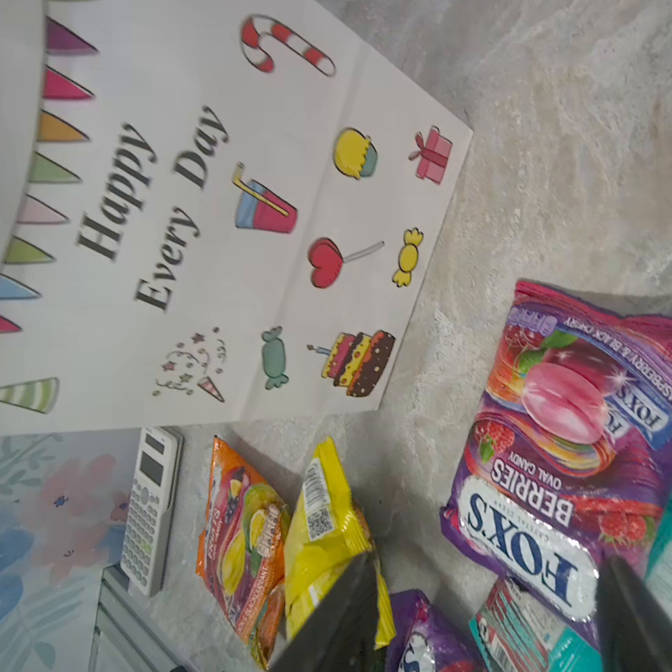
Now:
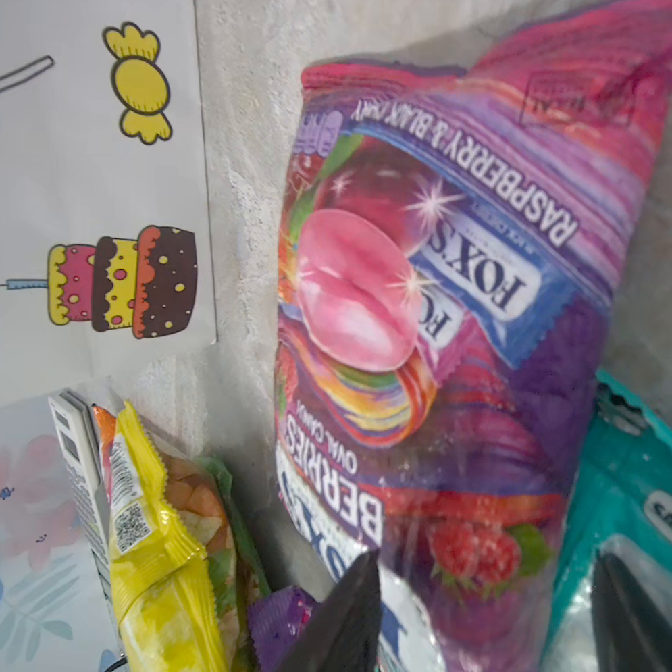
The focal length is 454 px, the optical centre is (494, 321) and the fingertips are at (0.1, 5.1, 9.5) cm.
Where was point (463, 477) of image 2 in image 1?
[626, 493]
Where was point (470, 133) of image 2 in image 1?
[641, 356]
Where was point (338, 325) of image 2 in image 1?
[556, 418]
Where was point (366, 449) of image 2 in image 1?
[569, 477]
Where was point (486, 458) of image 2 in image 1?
[641, 486]
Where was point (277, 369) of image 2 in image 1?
[482, 434]
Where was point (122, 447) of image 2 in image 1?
[318, 467]
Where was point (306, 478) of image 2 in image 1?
[511, 493]
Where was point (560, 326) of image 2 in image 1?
out of view
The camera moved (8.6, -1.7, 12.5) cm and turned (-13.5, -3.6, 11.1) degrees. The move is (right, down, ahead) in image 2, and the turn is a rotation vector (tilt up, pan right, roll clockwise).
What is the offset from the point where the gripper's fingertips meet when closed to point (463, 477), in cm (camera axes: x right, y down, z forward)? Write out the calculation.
Match in image 1: (626, 493)
Lens distortion: small
With the camera's turn undone = (626, 493) rotated by (13.5, 3.6, -11.1) degrees = (670, 352)
Parallax in x = 670 - 463 = 207 px
Pixels from centre = 670 - 494 = 176 px
Depth = (focal length × move right - pixels from centre × move ahead) / parallax = (454 × 8.6 - 176 × 12.5) / 207 = (3904.4 - 2200) / 207 = 1704.4 / 207 = 8.2 cm
Right of the camera ≈ -0.6 cm
Down from the camera ≈ 2.6 cm
From the fingertips = (right, down, depth) - fingertips = (-0.6, 2.6, 8.2) - (0.1, 5.1, 9.5) = (-0.7, -2.5, -1.3) cm
Between the fingers? no
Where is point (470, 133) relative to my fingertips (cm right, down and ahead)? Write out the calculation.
Match in image 1: (641, 356)
Lens distortion: small
With the camera's turn undone = (641, 356) rotated by (13.5, 3.6, -11.1) degrees = (670, 215)
Parallax in x = 670 - 470 = 200 px
Pixels from centre = 670 - 494 = 176 px
Depth = (focal length × move right - pixels from centre × move ahead) / parallax = (454 × 8.6 - 176 × 12.5) / 200 = (3904.4 - 2200) / 200 = 1704.4 / 200 = 8.5 cm
Right of the camera ≈ -0.4 cm
Down from the camera ≈ -3.3 cm
From the fingertips = (right, down, depth) - fingertips = (-0.4, -3.3, 8.5) - (0.1, 5.1, 9.5) = (-0.5, -8.4, -1.0) cm
Between the fingers? no
